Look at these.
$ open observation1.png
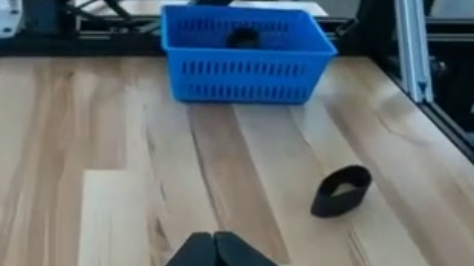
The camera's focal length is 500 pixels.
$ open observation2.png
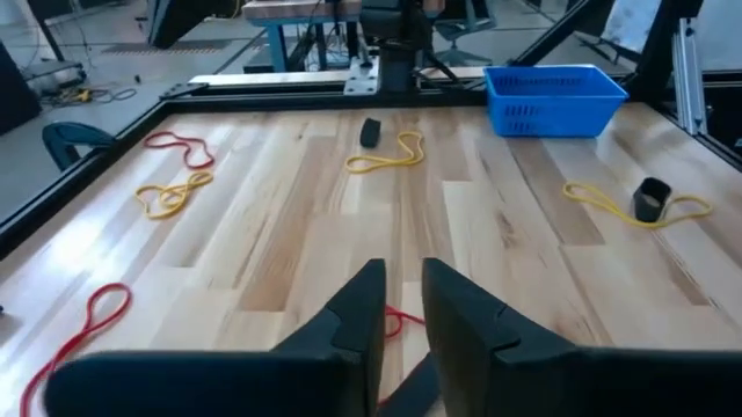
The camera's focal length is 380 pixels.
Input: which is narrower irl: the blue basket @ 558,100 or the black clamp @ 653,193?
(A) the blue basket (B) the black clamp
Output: (B) the black clamp
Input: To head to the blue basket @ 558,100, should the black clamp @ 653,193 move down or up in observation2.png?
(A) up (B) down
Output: (A) up
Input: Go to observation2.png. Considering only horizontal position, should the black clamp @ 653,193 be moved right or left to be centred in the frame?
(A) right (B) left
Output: (B) left
